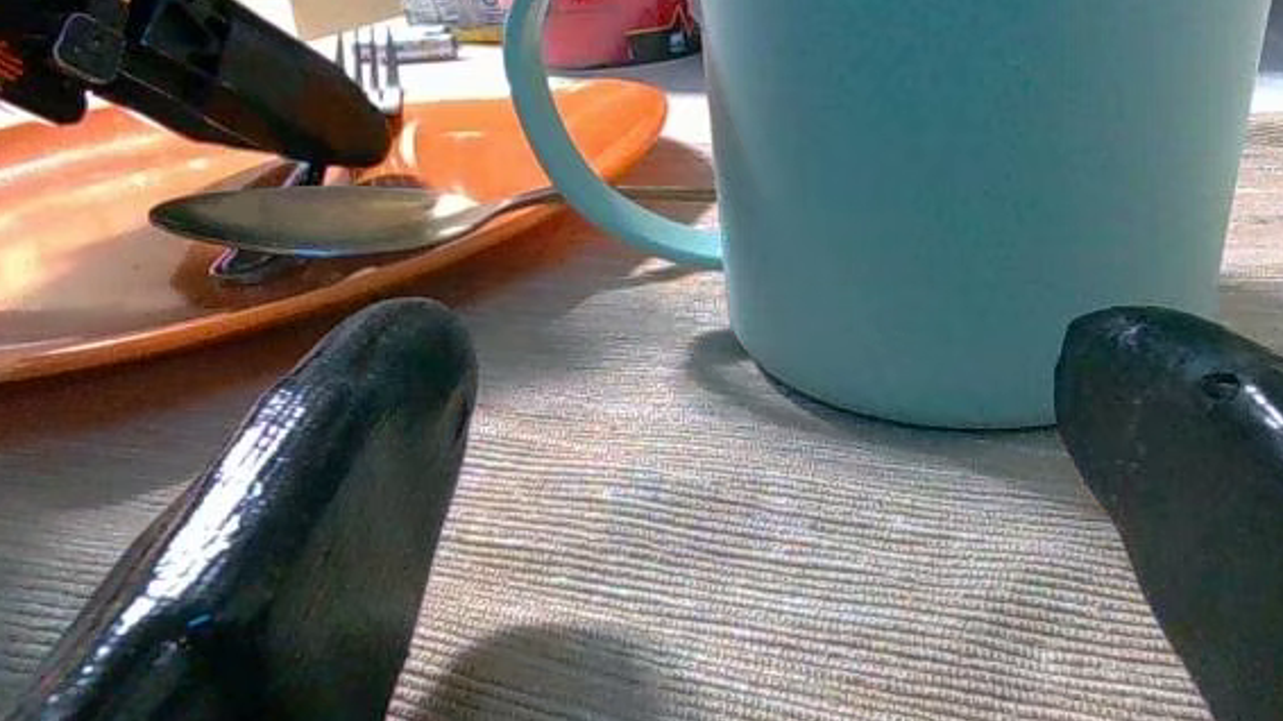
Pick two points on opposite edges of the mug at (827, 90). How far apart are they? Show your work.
Real span ≈ 10.6 cm
Edge pixels: (513, 90), (1252, 90)
Apparent span = 1252 - 513 = 739 px
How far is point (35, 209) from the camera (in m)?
0.260
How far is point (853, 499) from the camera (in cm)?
11.4
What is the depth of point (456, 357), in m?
0.095
